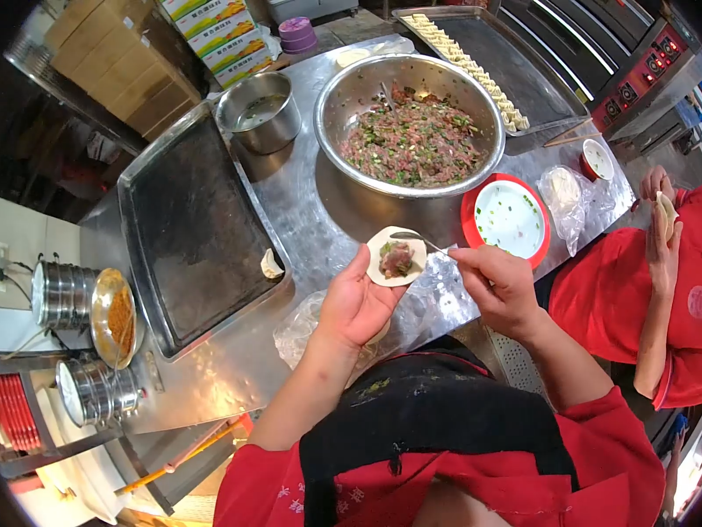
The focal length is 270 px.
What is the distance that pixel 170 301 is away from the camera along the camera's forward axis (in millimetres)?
535

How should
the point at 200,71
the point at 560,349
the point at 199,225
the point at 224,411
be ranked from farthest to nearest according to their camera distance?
1. the point at 200,71
2. the point at 199,225
3. the point at 224,411
4. the point at 560,349

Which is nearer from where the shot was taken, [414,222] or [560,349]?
[560,349]

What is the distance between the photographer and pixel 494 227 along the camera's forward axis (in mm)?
457

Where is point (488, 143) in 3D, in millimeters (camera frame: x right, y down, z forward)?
(256, -226, 423)

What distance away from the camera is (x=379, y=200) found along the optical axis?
0.57 meters

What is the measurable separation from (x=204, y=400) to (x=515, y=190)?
0.81 metres

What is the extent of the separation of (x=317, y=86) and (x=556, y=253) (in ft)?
2.26

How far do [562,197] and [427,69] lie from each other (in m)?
0.38

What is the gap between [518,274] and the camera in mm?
214

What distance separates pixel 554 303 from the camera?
56.2cm

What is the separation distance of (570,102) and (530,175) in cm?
33.2

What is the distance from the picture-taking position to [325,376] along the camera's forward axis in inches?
10.86

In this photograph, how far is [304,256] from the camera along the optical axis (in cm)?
51.6

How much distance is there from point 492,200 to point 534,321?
30.9cm

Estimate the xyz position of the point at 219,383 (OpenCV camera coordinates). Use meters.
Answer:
(-0.287, 0.260, 0.495)

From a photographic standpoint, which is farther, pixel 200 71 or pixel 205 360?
pixel 200 71

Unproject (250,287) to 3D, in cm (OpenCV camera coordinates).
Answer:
(-20.3, 4.7, 51.7)

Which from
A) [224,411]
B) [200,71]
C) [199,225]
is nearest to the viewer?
[224,411]

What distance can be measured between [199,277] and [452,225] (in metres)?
0.56

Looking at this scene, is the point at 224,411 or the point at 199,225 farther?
the point at 199,225

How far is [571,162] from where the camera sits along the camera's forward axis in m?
0.49

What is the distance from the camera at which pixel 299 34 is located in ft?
4.22
